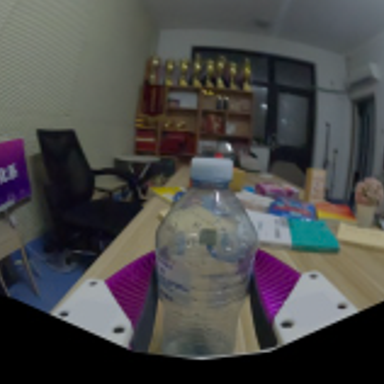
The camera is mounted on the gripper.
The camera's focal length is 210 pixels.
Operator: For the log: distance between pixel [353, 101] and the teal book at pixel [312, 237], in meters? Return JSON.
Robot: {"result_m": 4.10}
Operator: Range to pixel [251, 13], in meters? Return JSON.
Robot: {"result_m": 2.26}
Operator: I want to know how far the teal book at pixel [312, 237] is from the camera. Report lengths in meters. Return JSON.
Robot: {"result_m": 0.48}
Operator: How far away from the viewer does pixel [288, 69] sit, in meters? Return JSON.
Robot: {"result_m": 3.09}
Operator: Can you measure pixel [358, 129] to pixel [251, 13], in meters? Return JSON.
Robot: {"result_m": 2.93}
